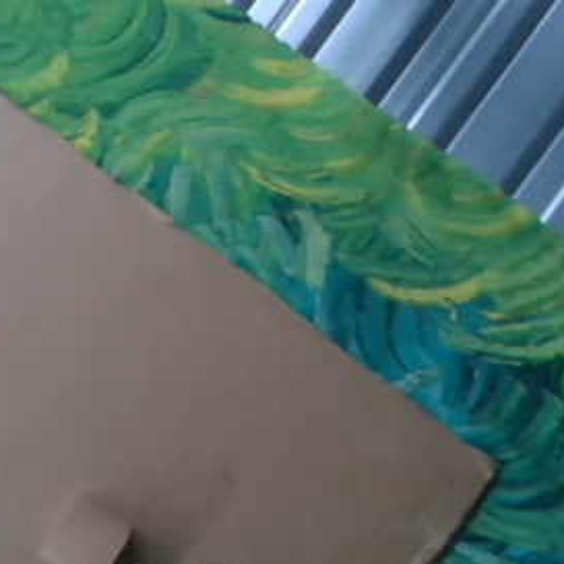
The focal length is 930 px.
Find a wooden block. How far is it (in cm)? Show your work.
Pixel: (87, 536)
Edge pixels: (58, 524), (112, 562)
Size in the image = √((112 - 58)² + (562 - 524)²) = 66 px
Physical size ≈ 2.9 cm
Depth = focal length × physical size / size in the image = 930 × 2.9 / 66 = 40.9 cm
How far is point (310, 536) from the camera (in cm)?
44.4
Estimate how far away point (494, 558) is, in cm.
45.1
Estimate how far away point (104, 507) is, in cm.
44.2
